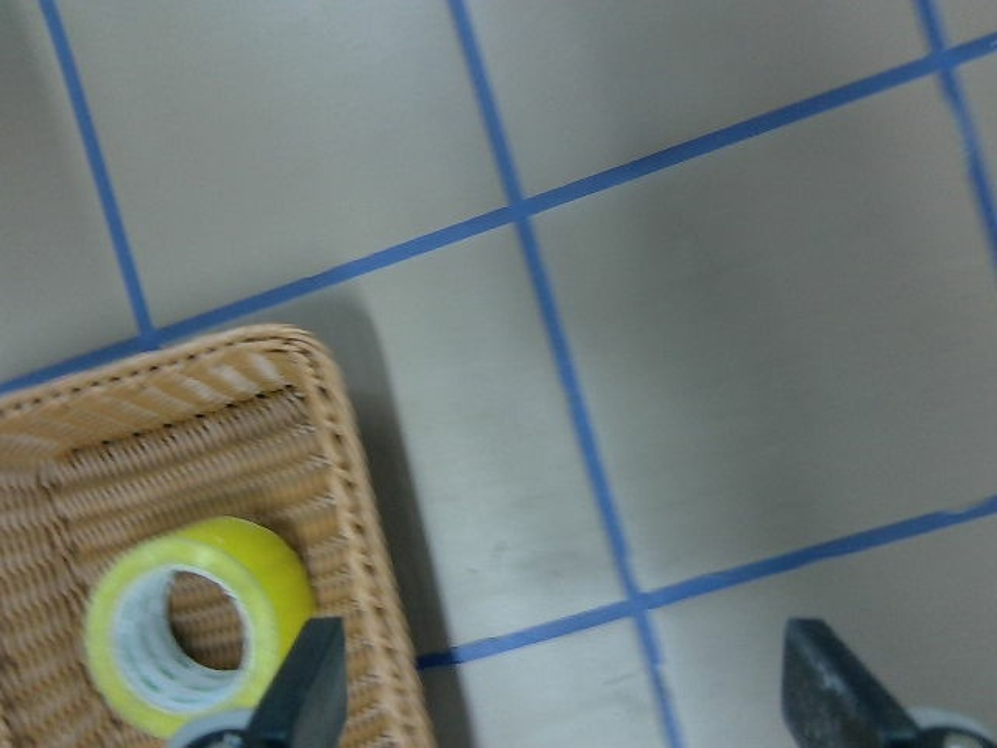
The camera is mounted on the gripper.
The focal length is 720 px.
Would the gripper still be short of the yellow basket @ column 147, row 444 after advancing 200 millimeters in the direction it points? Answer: Yes.
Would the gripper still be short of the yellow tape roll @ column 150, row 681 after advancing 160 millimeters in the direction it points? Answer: Yes.
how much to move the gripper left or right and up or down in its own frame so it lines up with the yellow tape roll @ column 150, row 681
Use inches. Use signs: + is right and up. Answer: (-8.4, -5.6)
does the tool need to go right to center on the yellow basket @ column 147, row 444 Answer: No.
